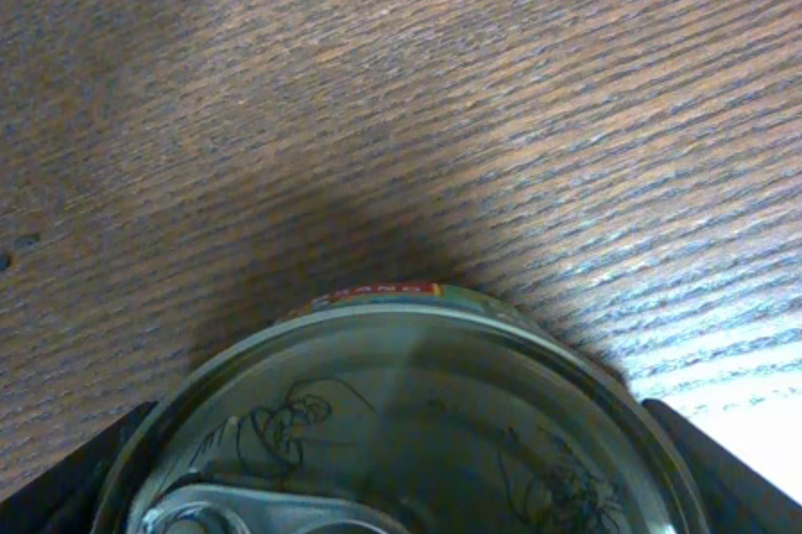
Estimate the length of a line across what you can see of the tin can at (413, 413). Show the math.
Actual span ≈ 6.5 cm
Endpoints: (151, 413), (645, 413)
Span in pixels = 645 − 151 = 494 px
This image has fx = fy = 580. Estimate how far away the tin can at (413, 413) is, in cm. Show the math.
Distance from the camera = focal length × actual span / span in pixels = 580 × 6.5 / 494 = 7.6 cm
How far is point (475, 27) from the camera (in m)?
0.103
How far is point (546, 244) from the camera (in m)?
0.102
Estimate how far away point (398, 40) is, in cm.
10.4
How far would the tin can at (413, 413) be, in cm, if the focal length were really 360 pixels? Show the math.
Distance from the camera = focal length × actual span / span in pixels = 360 × 6.5 / 494 = 4.7 cm
